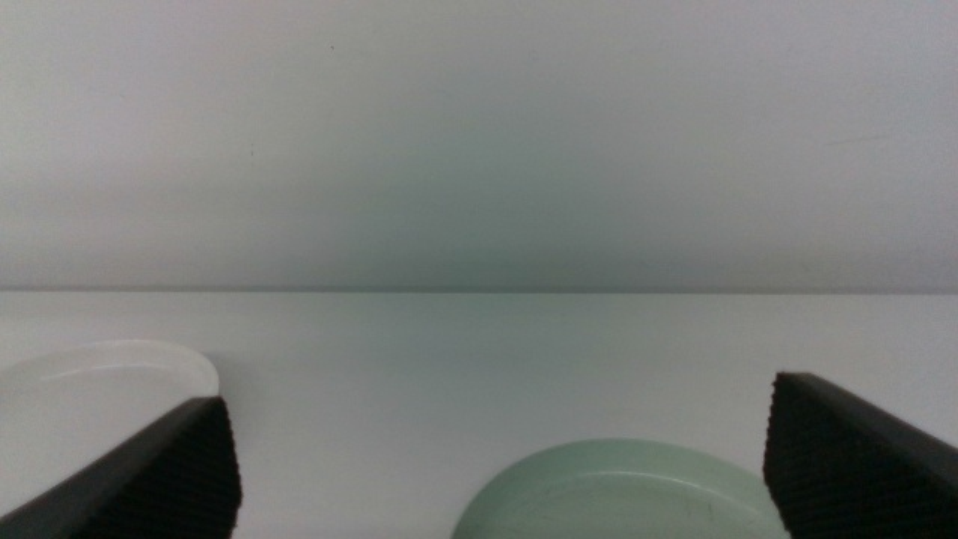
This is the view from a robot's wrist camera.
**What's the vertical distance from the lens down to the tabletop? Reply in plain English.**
It's 275 millimeters up.

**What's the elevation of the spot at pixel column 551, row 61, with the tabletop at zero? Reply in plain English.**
It's 199 millimeters up.

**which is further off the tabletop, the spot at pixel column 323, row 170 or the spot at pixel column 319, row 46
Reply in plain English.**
The spot at pixel column 319, row 46 is higher.

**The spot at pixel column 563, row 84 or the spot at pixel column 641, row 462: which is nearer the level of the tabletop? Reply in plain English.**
It's the spot at pixel column 641, row 462.

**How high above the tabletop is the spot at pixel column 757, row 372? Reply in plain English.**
It's 0 millimeters up.

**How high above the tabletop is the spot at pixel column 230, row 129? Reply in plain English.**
It's 141 millimeters up.

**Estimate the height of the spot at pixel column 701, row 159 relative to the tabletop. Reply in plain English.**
It's 116 millimeters up.

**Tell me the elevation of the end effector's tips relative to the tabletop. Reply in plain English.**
I'd estimate 197 millimeters.

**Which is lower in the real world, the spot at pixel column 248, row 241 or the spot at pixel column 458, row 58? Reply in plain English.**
The spot at pixel column 248, row 241 is lower.

